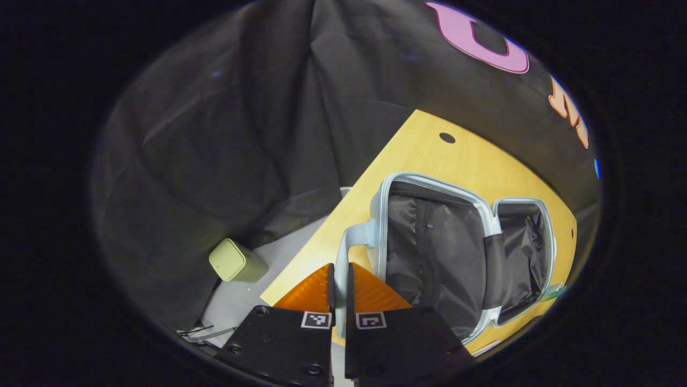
Input: Is it the pale green box at 236,262 or the suitcase at 440,247 that's farther from the camera?
[A] the pale green box [B] the suitcase
Output: A
Input: Is it the surface at 413,228 or the surface at 276,179 that's farther from the camera?
[A] the surface at 276,179 [B] the surface at 413,228
Output: A
Input: Is it the surface at 212,266 or the surface at 290,78 that's farther from the camera?
[A] the surface at 290,78 [B] the surface at 212,266
Output: B
Input: Is it the surface at 275,170 or the surface at 446,128 that's farther from the camera?
[A] the surface at 446,128 [B] the surface at 275,170
Output: B
Input: how far apart the surface at 457,107 and the suitcase at 440,247
[A] 55 inches [B] 34 inches [C] 21 inches
Output: C
